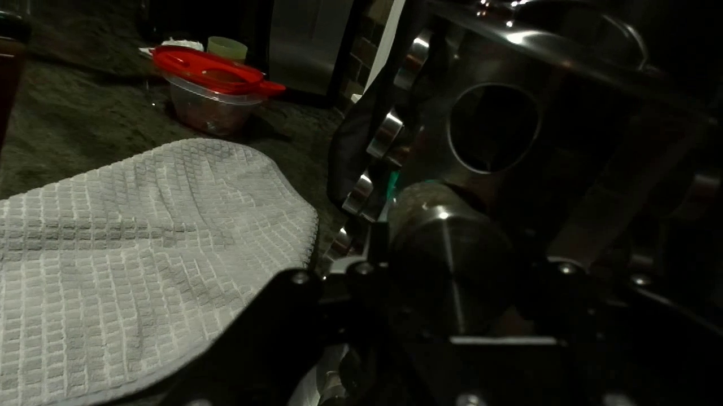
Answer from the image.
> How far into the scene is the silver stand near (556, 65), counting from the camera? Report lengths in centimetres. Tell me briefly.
Approximately 17.7 cm.
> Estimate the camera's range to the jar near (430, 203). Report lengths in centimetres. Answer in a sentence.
Its depth is about 15.1 cm.
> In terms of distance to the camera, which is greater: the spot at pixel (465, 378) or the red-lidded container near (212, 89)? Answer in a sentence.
The red-lidded container near (212, 89) is farther.
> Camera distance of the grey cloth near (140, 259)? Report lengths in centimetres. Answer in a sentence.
The camera is 44.2 cm from the grey cloth near (140, 259).
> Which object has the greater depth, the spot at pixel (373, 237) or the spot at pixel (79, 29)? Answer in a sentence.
It's the spot at pixel (79, 29).
